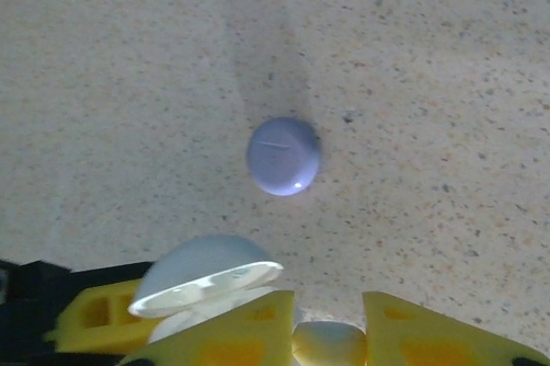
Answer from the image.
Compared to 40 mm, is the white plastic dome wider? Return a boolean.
false

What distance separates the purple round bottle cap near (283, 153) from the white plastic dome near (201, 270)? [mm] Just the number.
140

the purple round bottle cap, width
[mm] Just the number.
47

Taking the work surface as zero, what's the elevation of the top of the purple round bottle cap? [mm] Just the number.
21

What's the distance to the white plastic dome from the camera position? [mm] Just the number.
128

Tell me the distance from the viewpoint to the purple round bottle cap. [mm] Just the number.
263

